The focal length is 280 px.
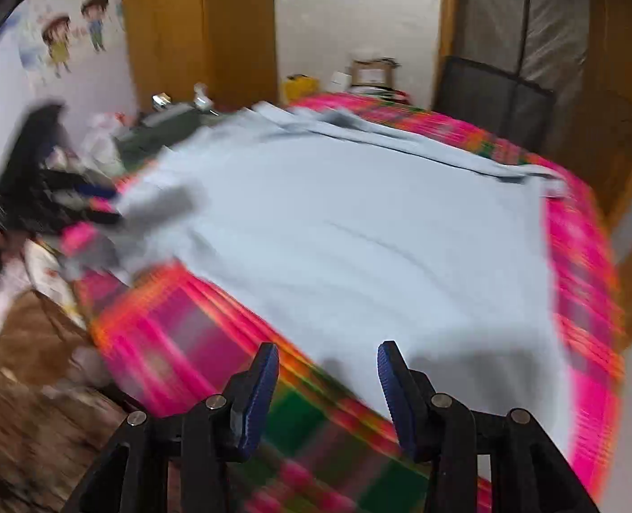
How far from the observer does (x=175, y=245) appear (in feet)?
0.77

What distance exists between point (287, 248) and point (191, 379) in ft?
0.41

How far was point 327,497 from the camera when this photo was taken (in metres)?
0.10

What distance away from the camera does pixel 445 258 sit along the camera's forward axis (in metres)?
0.21

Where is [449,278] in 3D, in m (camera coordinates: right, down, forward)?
(0.102, 0.016, 0.195)

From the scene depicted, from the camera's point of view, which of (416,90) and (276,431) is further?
(416,90)

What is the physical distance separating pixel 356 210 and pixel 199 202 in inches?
6.54

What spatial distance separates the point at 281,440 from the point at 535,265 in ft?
0.81

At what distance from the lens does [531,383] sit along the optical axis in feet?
0.41

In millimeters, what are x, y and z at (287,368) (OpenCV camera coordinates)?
(-18, 68, 157)

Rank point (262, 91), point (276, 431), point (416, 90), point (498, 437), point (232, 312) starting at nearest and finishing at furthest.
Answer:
point (498, 437)
point (276, 431)
point (232, 312)
point (416, 90)
point (262, 91)

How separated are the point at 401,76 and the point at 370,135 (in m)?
1.13

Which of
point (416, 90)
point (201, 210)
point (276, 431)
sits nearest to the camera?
point (276, 431)

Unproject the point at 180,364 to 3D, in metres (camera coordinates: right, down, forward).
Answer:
(-0.091, 0.069, 0.157)

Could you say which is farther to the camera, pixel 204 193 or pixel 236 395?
pixel 204 193

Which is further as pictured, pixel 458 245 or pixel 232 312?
pixel 458 245

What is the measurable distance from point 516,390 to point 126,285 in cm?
31.3

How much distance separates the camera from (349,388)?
0.479 ft

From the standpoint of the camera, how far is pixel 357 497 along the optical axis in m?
0.10

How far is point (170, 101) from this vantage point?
96.4cm

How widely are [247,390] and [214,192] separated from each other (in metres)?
0.26

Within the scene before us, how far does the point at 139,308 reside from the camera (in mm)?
188

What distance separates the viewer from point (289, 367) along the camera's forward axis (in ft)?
0.52
